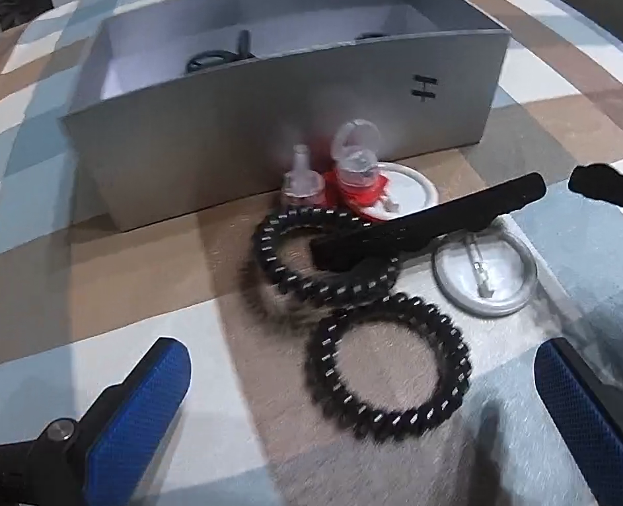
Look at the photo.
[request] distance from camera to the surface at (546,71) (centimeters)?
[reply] I'd estimate 23.5 cm.
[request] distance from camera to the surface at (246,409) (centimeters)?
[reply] I'd estimate 12.5 cm.
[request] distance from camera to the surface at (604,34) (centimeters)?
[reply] I'd estimate 28.8 cm.
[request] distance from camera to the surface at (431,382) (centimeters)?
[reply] I'd estimate 12.6 cm.
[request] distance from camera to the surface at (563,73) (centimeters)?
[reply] I'd estimate 23.4 cm.
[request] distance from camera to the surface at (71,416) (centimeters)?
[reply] I'd estimate 12.3 cm.
